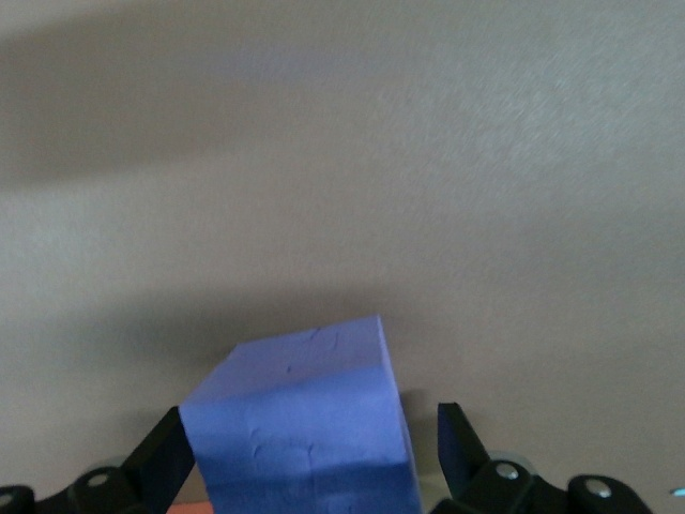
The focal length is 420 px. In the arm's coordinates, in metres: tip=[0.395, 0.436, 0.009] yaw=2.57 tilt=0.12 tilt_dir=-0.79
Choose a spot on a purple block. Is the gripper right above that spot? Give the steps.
Purple block: pixel (302, 423)
Going straight down, the gripper lands at: (317, 409)
Error right in the picture ≈ 0.005 m (measured parallel to the ground, though from here the point appears left of the landing spot)
Error up in the picture ≈ 0.019 m (measured parallel to the ground, though from here the point appears below the landing spot)
Picture right, in the arm's axes = (cos(yaw), sin(yaw)) = (cos(2.57), sin(2.57)) = (-0.841, 0.541)
Picture up, in the arm's axes = (-sin(yaw), cos(yaw)) = (-0.541, -0.841)
Move = error right · picture right + error up · picture up = 0.005 · (-0.841, 0.541) + 0.019 · (-0.541, -0.841) = (-0.014, -0.013) m
New position = tip + move = (0.395, 0.436) + (-0.014, -0.013) = (0.381, 0.423) m
Length of the move = √((-0.014)² + (-0.013)²) = 0.019 m
Lined up (within 0.02 m)? 0.019 < 0.02, so yes
